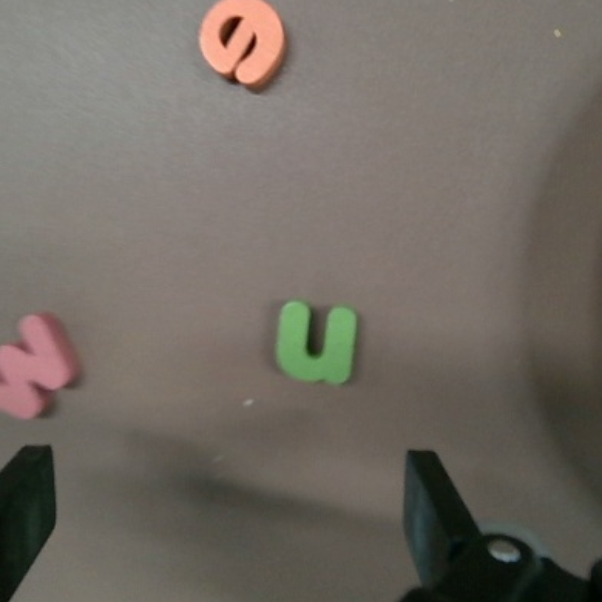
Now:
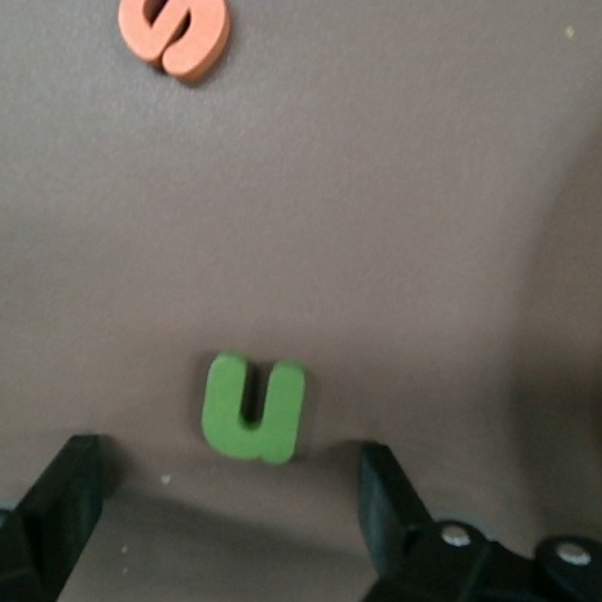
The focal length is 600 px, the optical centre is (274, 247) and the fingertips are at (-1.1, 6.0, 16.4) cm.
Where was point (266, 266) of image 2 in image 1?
[321, 231]
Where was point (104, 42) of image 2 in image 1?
[187, 60]
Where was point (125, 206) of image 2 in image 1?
[209, 188]
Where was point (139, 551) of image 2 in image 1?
[230, 460]
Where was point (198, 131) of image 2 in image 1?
[263, 127]
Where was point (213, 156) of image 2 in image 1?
[276, 146]
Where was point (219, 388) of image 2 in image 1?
[288, 327]
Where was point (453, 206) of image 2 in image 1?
[468, 176]
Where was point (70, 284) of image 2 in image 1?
[168, 252]
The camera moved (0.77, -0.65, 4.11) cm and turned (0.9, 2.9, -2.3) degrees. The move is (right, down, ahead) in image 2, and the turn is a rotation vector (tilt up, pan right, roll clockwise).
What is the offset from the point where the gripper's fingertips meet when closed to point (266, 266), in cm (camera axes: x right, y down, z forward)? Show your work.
In image 1: (321, 231)
Lens distortion: small
Without the rotation = (321, 231) rotated by (-0.9, -2.9, 2.3) degrees = (291, 242)
Shift in x = 291 - 266 = 25 px
Pixels from centre = 291 - 274 = 17 px
Depth = (focal length · move right - pixels from centre · move ahead) / shift = (600 · 0.77 - 17 · 4.11) / 25 = (462 - 69.87) / 25 = 392.13 / 25 = 15.7 cm
Right of the camera = (x - centre x) · depth / focal length = (266 - 274) · 15.7 / 600 = -0.2 cm
Down from the camera = (y - centre y) · depth / focal length = (266 - 247) · 15.7 / 600 = 0.5 cm
Offset = (right, down, depth) - fingertips = (-0.2, 0.5, 15.7) - (-1.1, 6.0, 16.4) = (0.9, -5.5, -0.7) cm
Between the fingers? no
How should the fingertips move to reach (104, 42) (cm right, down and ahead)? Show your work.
In image 1: (187, 60)
Lens distortion: small
Without the rotation = (187, 60) rotated by (-0.9, -2.9, 2.3) degrees = (164, 65)
Shift in x = 164 - 104 = 60 px
Pixels from centre = 164 - 274 = -110 px
Depth = (focal length · move right - pixels from centre · move ahead) / shift = (600 · 0.77 - (-110) · 4.11) / 60 = (462 - (-452.1)) / 60 = 914.1 / 60 = 15.2 cm
Right of the camera = (x - centre x) · depth / focal length = (104 - 274) · 15.2 / 600 = -4.3 cm
Down from the camera = (y - centre y) · depth / focal length = (42 - 247) · 15.2 / 600 = -5.2 cm
Offset = (right, down, depth) - fingertips = (-4.3, -5.2, 15.2) - (-1.1, 6.0, 16.4) = (-3.2, -11.2, -1.2) cm
Between the fingers? no
